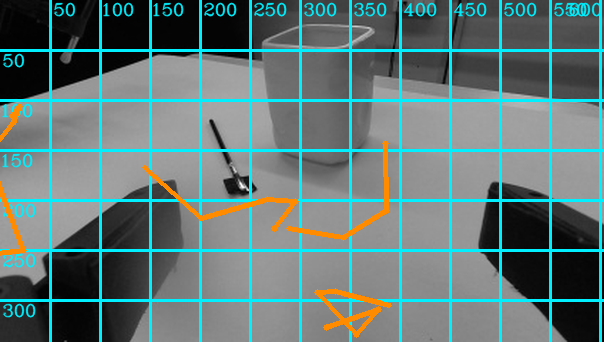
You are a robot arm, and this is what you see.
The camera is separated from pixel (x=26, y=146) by 37.5 cm.
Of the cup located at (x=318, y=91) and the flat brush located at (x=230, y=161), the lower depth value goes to the cup.
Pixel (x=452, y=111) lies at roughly 36.8 cm from the camera.
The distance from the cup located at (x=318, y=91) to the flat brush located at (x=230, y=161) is 11.7 cm.
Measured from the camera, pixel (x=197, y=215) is 25.2 cm away.
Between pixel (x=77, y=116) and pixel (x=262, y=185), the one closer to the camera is pixel (x=262, y=185).
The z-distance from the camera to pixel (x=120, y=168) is 31.7 cm.
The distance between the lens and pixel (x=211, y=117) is 40.5 cm.
